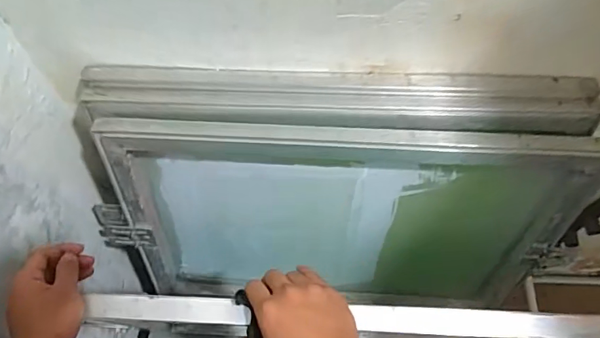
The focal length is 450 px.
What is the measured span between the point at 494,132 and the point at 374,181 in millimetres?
168

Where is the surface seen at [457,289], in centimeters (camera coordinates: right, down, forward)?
(30.4, 23.3, 88.0)

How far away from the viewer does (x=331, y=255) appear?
2.614ft

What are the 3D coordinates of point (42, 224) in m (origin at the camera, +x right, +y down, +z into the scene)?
(-0.361, 0.077, 0.608)

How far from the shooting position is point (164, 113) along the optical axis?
588mm

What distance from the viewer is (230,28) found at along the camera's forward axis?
520 millimetres

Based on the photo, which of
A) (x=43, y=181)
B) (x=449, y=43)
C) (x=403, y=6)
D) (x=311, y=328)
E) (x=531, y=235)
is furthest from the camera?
(x=531, y=235)

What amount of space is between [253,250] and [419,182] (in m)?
0.327

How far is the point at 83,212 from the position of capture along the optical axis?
0.735m

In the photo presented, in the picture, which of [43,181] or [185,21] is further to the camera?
[43,181]

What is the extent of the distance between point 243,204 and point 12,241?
32.7 cm

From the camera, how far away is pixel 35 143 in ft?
1.909

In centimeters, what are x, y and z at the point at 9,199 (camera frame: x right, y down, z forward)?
(-35.7, 3.7, 53.0)

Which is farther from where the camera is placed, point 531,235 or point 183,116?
point 531,235

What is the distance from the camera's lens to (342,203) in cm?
68.9

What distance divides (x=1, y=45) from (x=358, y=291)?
2.430 feet

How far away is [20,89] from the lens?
548 mm

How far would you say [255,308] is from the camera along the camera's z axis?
0.432 meters

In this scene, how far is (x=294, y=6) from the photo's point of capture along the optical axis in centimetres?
50.1

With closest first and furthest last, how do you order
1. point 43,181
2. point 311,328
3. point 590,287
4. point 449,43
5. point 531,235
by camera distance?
1. point 311,328
2. point 449,43
3. point 43,181
4. point 531,235
5. point 590,287

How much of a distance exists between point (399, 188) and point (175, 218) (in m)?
0.368

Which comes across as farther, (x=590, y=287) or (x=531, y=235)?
(x=590, y=287)

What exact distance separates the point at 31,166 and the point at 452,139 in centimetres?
55.6
